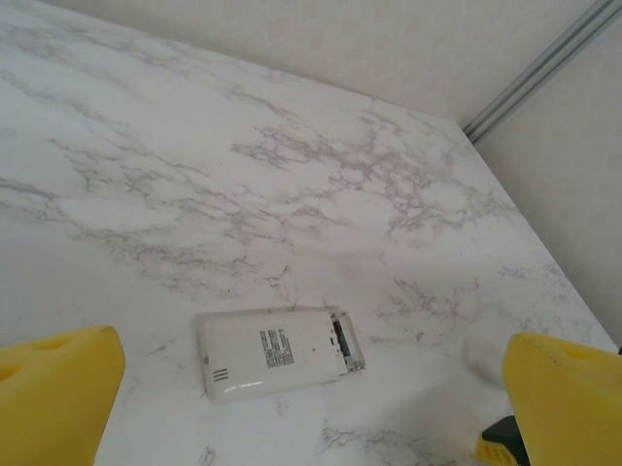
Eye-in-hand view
### Camera distance of the spot at x=397, y=356? Use a full sentence.
Looking through the camera, the spot at x=397, y=356 is about 33.7 centimeters away.

### camera to the spot at x=296, y=105 distance pls
Use a full sentence.
The z-distance from the camera to the spot at x=296, y=105 is 49.8 centimeters.

### The spot at x=504, y=401: less than 30 centimeters from camera? Return a boolean.
False

### What's the camera depth reading for the spot at x=93, y=243? Use a full sentence.
The z-distance from the camera to the spot at x=93, y=243 is 25.7 centimeters.

### Measure how far the spot at x=554, y=194 and the spot at x=552, y=316 are from each other. Reply in plain English.
Straight-line distance, the spot at x=554, y=194 to the spot at x=552, y=316: 27.0 centimeters.

### I'm checking: the spot at x=552, y=316 further than 80 centimeters from the camera? Return a boolean.
False

